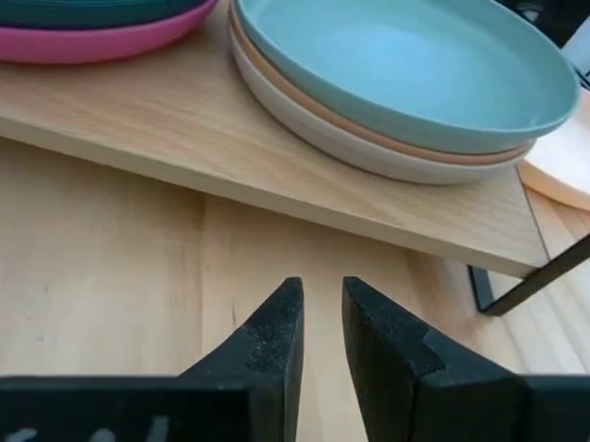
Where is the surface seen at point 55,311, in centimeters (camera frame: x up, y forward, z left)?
(-3.6, 15.7, 9.5)

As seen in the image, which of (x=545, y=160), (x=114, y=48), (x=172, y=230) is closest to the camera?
(x=114, y=48)

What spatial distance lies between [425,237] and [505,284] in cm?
9.4

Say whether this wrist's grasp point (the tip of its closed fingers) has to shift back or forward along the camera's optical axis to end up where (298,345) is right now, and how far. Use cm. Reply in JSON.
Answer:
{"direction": "back", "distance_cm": 2.9}

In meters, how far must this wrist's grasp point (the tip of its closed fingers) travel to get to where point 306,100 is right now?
0.089

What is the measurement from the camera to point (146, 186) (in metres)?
0.209

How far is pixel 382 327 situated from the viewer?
0.244 ft

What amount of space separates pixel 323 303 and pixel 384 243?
2.34 inches

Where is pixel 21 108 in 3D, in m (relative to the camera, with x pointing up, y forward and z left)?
(0.043, 0.151, 0.105)

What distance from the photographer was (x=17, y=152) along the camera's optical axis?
19.9 centimetres

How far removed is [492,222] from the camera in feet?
0.620

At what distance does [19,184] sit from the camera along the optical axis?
0.188 meters

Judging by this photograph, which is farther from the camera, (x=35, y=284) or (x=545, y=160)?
(x=545, y=160)

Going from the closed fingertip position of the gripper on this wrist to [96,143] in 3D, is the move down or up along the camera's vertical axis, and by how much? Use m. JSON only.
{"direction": "up", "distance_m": 0.049}

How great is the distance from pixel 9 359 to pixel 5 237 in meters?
0.056

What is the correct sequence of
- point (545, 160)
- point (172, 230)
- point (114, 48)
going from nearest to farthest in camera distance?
point (114, 48)
point (172, 230)
point (545, 160)

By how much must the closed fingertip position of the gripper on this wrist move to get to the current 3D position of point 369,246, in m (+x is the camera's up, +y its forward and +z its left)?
(0.004, 0.119, -0.033)

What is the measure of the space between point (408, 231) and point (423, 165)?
2.9cm

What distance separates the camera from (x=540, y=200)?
0.303m

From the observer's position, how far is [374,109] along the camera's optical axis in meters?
0.154

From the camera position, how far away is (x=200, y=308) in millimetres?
175

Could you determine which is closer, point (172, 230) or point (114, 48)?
point (114, 48)

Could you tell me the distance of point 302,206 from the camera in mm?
164

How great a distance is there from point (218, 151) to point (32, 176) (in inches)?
3.96

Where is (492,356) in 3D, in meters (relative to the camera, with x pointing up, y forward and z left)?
(-0.069, 0.202, -0.100)

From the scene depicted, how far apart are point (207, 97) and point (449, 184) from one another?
12.2 cm

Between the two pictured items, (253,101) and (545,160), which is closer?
(253,101)
